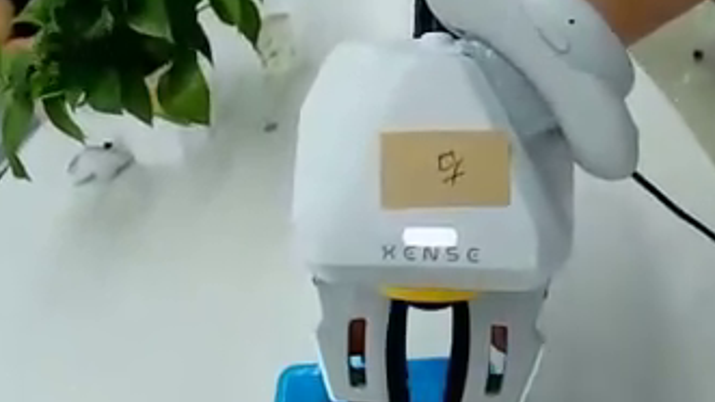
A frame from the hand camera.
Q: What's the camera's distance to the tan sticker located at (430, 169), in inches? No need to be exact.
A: 4 in
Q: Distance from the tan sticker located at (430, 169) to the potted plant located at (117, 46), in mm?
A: 424 mm
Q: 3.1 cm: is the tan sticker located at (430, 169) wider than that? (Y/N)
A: N
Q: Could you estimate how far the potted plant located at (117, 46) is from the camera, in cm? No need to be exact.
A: 35 cm
